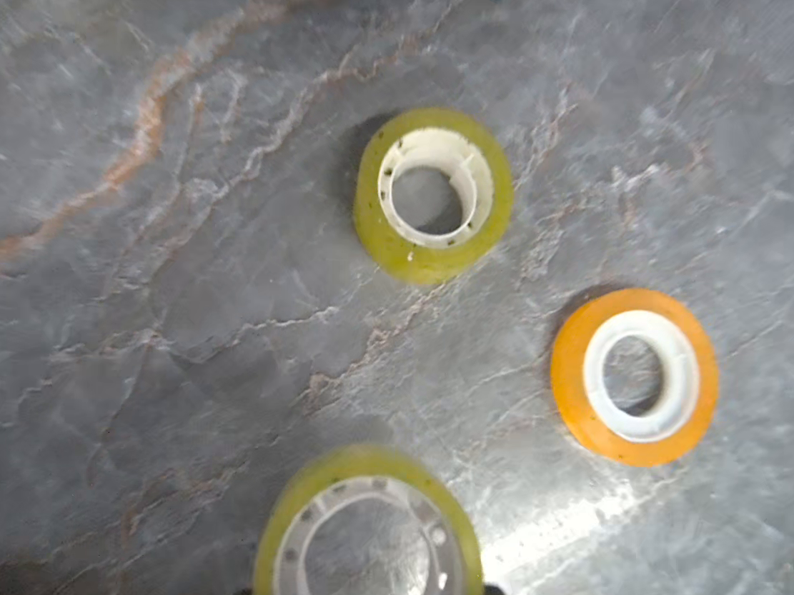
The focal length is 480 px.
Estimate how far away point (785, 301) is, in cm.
17.2
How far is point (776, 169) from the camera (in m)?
0.176
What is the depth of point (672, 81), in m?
0.175
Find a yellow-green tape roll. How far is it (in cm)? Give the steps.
Location: (442, 140)
Endpoints: (357, 186), (512, 206)
Size in pixels = √((512 − 357)² + (206 − 186)²) = 156 px
Real size ≈ 4.7 cm
Distance from the camera = focal length × real size ÷ size in pixels = 480 × 4.7 ÷ 156 = 14.5 cm
